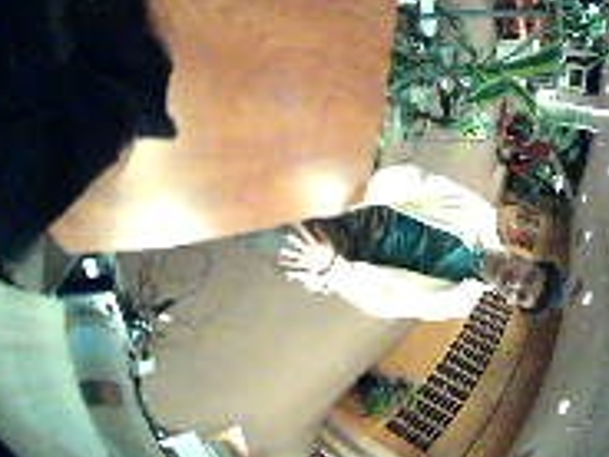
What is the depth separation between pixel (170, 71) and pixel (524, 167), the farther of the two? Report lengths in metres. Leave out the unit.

4.19

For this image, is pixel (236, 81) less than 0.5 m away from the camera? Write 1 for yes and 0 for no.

1

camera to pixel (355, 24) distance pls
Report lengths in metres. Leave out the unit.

0.30

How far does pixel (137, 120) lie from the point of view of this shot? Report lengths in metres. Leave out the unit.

0.22

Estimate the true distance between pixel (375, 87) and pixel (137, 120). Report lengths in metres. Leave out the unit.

0.39

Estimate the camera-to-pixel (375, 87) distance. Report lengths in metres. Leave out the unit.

0.39

